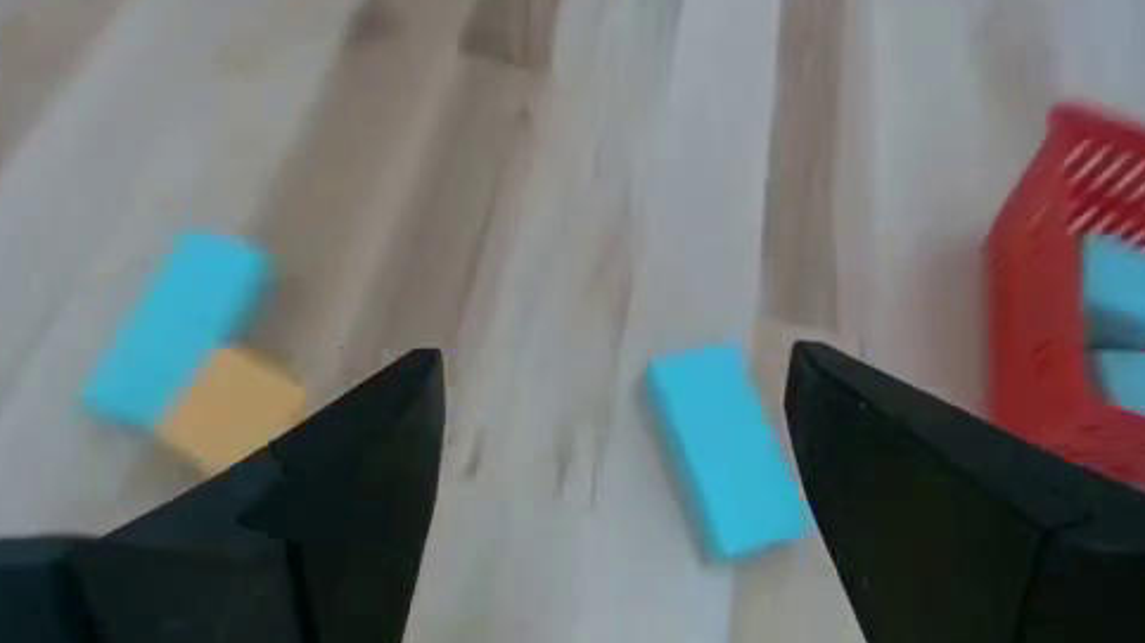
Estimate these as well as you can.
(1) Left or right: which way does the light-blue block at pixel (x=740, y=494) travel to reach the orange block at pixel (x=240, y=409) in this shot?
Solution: left
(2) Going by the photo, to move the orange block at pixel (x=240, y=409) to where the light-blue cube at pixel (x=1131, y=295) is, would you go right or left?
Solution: right
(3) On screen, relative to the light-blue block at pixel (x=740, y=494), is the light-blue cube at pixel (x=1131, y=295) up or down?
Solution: up
